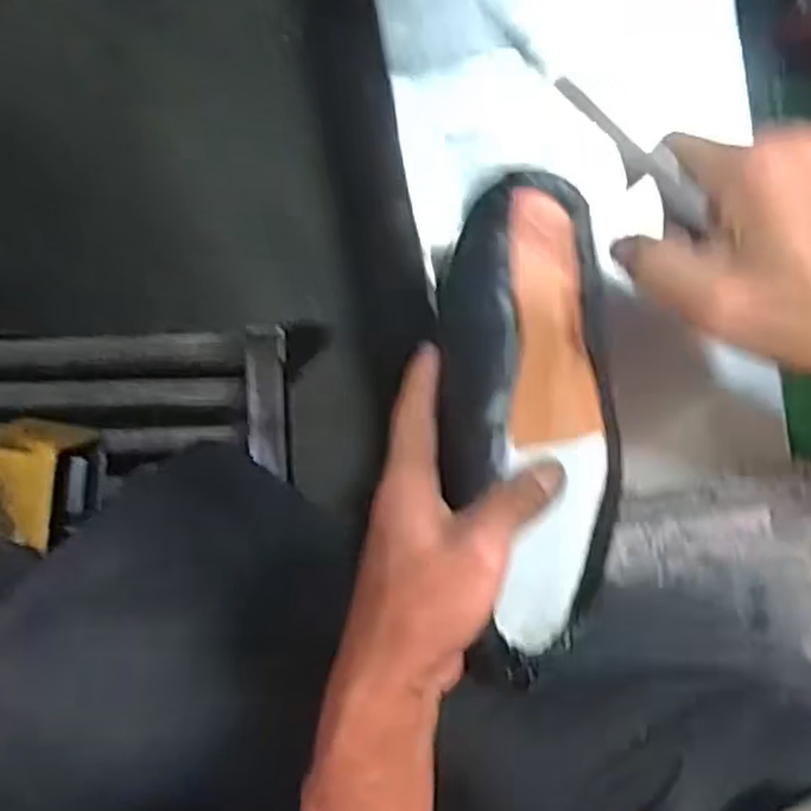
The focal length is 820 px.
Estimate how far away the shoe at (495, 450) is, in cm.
43.9
